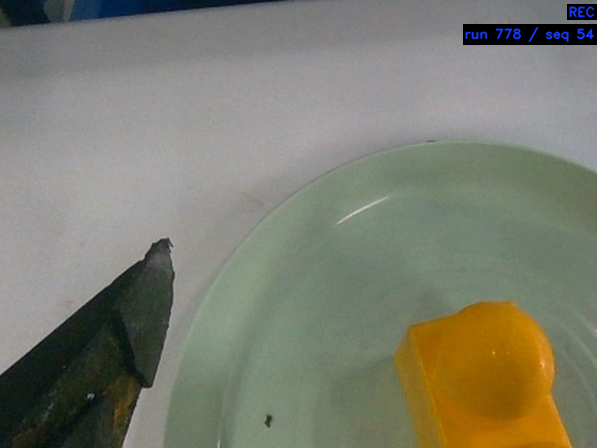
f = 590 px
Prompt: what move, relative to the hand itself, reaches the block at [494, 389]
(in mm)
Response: The fingertips need to go 22 mm to the right, 41 mm down and 9 mm forward.

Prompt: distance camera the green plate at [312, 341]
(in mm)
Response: I'd say 185 mm.

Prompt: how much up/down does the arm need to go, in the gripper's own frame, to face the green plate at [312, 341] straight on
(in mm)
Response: Around 76 mm down, I think.

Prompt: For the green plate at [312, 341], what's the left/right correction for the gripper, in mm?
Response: 22 mm to the left, more or less.

